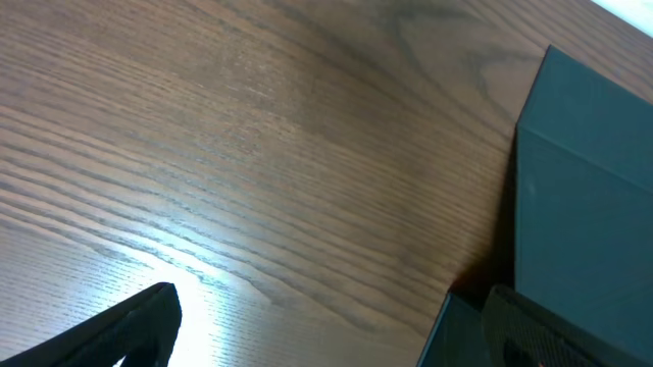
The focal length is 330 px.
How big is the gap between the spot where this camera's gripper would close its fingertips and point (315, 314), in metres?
0.201

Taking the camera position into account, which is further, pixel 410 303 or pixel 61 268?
pixel 410 303

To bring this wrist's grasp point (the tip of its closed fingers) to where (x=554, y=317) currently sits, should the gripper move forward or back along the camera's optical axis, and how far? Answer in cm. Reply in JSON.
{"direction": "back", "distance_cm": 2.4}

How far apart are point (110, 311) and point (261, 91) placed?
20.9 centimetres

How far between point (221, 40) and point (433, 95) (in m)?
0.176

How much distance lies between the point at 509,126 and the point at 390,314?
201mm

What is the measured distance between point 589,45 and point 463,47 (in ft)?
0.430

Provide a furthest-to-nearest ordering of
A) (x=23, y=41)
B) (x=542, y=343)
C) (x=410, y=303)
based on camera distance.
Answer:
(x=410, y=303) → (x=23, y=41) → (x=542, y=343)

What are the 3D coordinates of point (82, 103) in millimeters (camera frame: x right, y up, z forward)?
(-176, 58, 233)

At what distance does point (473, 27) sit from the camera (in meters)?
0.285

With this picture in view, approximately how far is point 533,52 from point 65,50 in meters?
0.376

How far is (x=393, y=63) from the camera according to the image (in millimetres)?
274

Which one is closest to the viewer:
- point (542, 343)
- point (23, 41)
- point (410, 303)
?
point (542, 343)

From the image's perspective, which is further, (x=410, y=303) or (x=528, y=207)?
(x=410, y=303)

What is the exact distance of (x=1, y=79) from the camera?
0.223 metres

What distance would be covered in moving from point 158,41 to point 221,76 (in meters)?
0.050

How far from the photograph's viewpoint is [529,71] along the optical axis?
29.8cm

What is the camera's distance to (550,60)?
0.302 m

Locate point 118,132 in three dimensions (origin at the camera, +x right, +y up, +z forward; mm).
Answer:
(-154, 39, 239)

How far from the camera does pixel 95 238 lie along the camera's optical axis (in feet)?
0.797

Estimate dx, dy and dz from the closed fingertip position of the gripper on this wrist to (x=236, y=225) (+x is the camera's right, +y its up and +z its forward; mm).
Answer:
(-73, 1, 166)

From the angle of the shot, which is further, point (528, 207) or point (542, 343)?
point (528, 207)

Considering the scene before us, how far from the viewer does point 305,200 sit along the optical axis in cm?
27.0

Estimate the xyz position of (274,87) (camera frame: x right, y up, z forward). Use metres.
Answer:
(-0.043, 0.076, 0.258)

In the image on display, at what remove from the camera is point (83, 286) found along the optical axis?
0.802 feet

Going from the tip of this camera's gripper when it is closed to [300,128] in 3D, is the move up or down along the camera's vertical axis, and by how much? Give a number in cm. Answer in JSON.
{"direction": "up", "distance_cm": 7.8}

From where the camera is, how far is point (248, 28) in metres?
0.250
